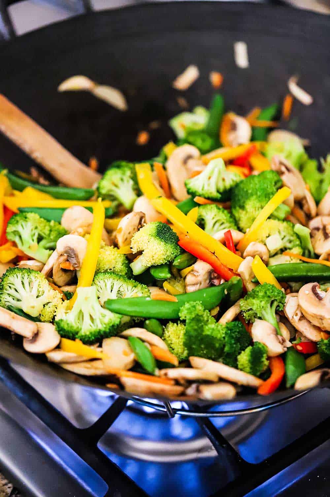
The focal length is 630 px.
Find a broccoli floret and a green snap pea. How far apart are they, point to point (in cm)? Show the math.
Broccoli floret: pixel (86, 318), depth ≈ 32.7 cm
Green snap pea: pixel (175, 307), depth ≈ 33.6 cm
Offset in the image plane ≈ 4.6 cm
Depth offset = 33.6 − 32.7 = 0.9 cm
Straight-line distance = √(offset in the image plane² + depth offset²) = √(4.6² + 0.9²) = 4.7 cm
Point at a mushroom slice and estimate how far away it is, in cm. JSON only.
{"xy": [225, 371], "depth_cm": 30.9}
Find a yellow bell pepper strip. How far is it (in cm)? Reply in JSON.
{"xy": [90, 249], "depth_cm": 35.6}
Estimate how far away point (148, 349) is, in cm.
31.9
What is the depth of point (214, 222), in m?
0.380
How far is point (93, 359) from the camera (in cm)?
32.0
